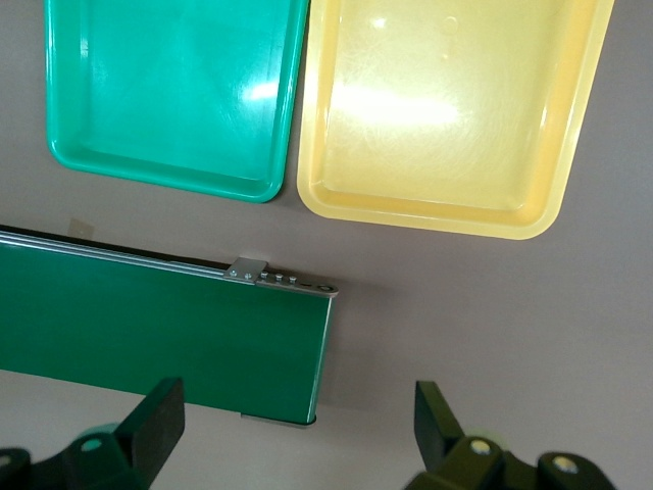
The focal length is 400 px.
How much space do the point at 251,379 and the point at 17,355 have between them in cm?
25.9

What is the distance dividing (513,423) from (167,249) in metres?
0.471

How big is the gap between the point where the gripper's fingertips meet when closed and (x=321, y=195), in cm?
27.4

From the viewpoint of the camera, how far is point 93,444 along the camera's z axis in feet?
0.344

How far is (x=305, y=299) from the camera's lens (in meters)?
0.391

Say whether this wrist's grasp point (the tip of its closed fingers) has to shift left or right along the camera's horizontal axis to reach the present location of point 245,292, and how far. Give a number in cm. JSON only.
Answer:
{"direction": "left", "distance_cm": 7.2}

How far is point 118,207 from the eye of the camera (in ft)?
1.477

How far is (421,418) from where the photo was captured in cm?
13.7

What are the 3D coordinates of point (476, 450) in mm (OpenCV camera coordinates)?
(38, 53, 102)

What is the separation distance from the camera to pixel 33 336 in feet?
1.378

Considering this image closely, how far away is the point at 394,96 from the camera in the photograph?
0.398 m

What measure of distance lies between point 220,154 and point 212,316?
17.3 centimetres

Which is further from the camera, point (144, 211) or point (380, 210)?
point (144, 211)

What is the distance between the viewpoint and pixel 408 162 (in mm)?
415

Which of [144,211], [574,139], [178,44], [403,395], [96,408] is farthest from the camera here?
[96,408]

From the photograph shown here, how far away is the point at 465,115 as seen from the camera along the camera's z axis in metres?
0.399

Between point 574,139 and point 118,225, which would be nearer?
point 574,139

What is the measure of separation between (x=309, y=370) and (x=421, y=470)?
0.786 feet

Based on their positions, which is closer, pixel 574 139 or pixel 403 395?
pixel 574 139

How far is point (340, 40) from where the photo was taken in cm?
38.8

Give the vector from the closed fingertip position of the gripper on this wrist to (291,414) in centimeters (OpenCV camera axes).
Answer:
(-3.0, 12.2, 26.1)

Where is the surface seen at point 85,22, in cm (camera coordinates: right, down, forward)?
(-25.1, -23.0, 40.2)

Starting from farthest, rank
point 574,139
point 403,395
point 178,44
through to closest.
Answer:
point 403,395 > point 178,44 > point 574,139

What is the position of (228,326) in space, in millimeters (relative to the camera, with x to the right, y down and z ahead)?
(-103, 81, 403)

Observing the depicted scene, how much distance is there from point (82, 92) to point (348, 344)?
0.407 metres

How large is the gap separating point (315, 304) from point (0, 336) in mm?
345

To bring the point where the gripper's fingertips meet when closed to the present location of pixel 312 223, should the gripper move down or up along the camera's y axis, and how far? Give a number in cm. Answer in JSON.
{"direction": "up", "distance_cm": 8.6}
